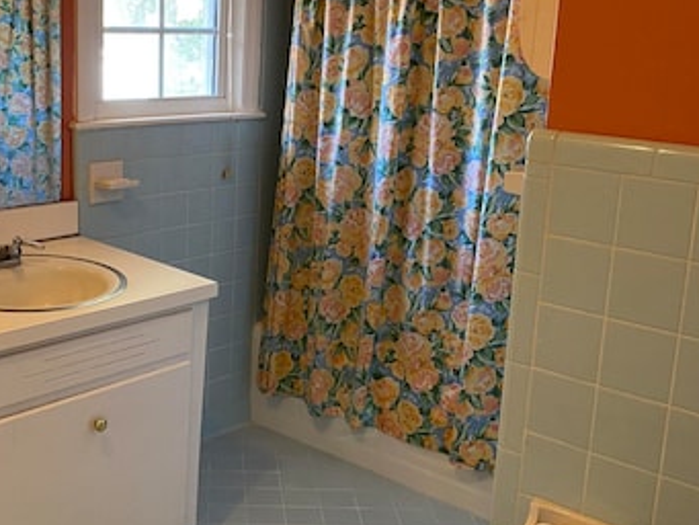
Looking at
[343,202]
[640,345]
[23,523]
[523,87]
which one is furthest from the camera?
[343,202]

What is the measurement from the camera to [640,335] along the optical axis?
5.23 ft

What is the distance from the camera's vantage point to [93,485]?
2.28 meters

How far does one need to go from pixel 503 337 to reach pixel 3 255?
1.41 meters

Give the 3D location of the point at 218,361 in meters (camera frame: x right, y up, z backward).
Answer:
(-0.46, -0.35, -3.38)

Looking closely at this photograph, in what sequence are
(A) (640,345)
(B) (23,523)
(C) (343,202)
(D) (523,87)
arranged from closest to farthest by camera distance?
(A) (640,345) < (B) (23,523) < (D) (523,87) < (C) (343,202)

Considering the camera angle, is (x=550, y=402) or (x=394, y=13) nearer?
(x=550, y=402)

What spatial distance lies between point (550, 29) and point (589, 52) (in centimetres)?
14

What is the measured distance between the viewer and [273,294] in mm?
3372

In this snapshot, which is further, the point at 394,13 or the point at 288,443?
the point at 288,443

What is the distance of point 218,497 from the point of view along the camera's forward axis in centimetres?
304

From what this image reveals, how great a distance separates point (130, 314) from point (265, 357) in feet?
4.14

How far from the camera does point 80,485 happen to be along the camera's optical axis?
7.37ft

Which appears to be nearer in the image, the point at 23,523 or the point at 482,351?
the point at 23,523

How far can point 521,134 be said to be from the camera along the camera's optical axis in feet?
8.91

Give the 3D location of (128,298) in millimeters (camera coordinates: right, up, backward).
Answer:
(-522, -85, -2258)

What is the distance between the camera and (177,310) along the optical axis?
7.80 ft

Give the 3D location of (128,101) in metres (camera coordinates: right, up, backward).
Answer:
(-0.68, 0.49, -2.91)

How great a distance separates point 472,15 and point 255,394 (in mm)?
1558

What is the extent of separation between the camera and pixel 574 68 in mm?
1620

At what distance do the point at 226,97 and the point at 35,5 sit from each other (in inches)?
33.1

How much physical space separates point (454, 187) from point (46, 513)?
149 cm

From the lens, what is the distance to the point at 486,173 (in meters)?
2.81
